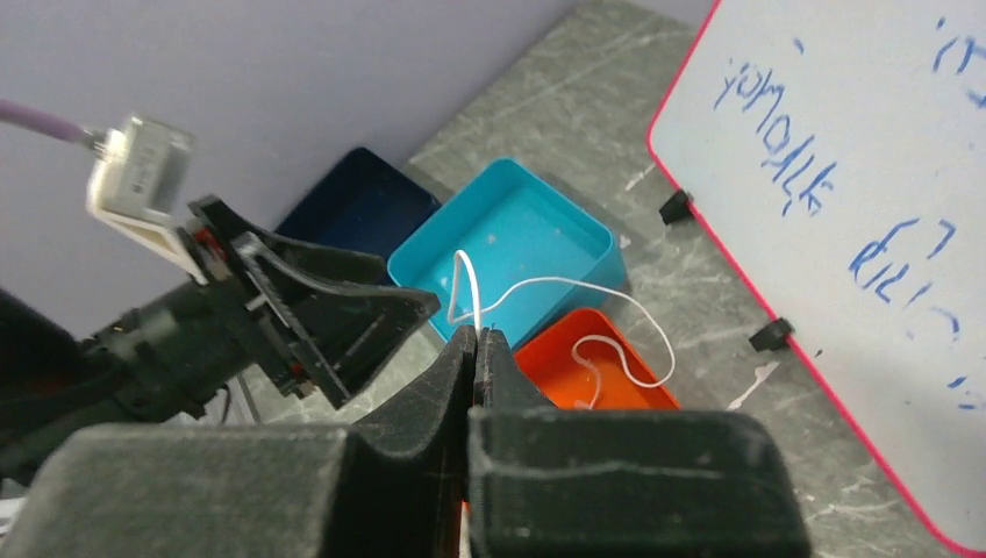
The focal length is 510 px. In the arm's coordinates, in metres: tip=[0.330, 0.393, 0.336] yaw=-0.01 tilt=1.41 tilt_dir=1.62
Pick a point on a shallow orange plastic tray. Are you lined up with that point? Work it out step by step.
Shallow orange plastic tray: at (563, 378)
Going straight down, the gripper lands at: (634, 486)
Offset right in the image: about -0.054 m
Offset up in the image: about 0.097 m
Image right, in the arm's axes = (cos(yaw), sin(yaw)) = (cos(-0.01), sin(-0.01)) = (1.000, -0.010)
Image up, in the arm's axes = (-sin(yaw), cos(yaw)) = (0.010, 1.000)
Move = offset right * image right + offset up * image up = -0.054 * (1.000, -0.010) + 0.097 * (0.010, 1.000) = (-0.053, 0.098) m
Target = tip + move = (0.330, 0.393) + (-0.053, 0.098) = (0.277, 0.491) m
Length of the move = sqrt((-0.053)^2 + 0.098^2) = 0.111 m
Lined up (within 0.02 m)? 0.111 >= 0.02, so no
